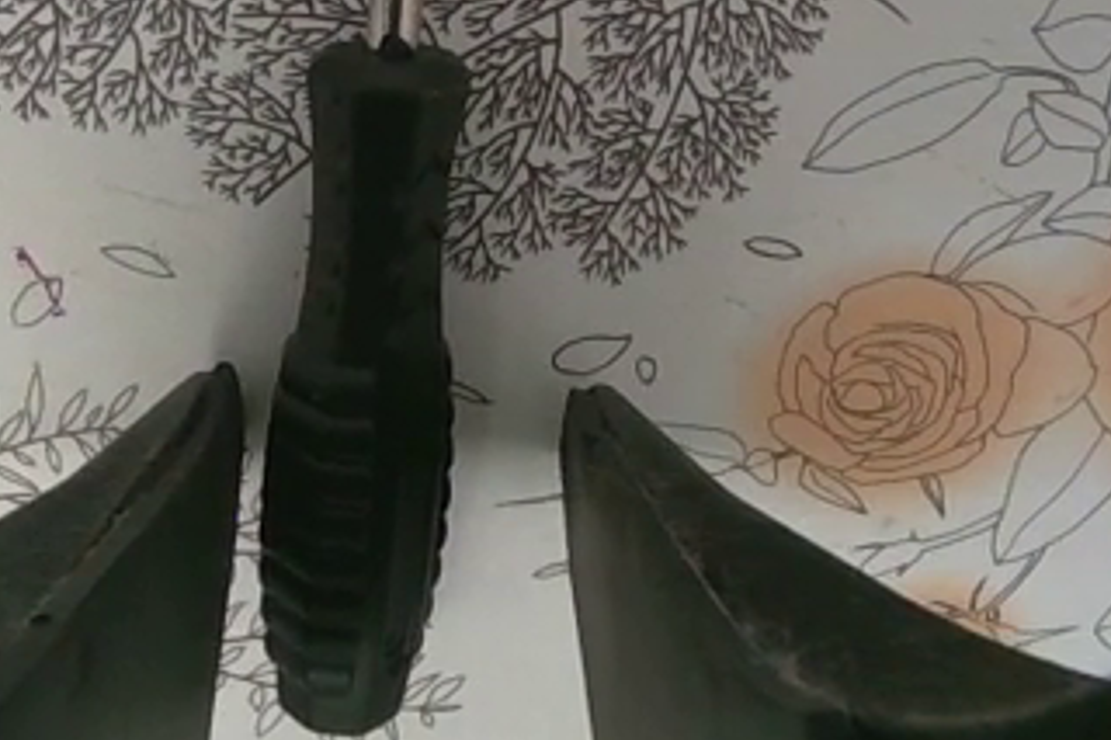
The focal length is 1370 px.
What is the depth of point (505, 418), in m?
0.151
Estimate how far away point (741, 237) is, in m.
0.142
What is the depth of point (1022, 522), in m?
0.155
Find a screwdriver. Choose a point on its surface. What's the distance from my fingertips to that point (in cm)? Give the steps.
Where the fingertips would meet: at (397, 413), depth ≈ 14.9 cm
Screwdriver: at (355, 488), depth ≈ 13.6 cm
Forward = object depth - fingertip depth = 13.6 - 14.9 = -1.3 cm
Right of the fingertips ≈ -0.4 cm
Down from the fingertips ≈ 0.6 cm
Total distance = √(forward² + right² + down²) = √((-1.3)² + (-0.4)² + 0.6²) = 1.5 cm
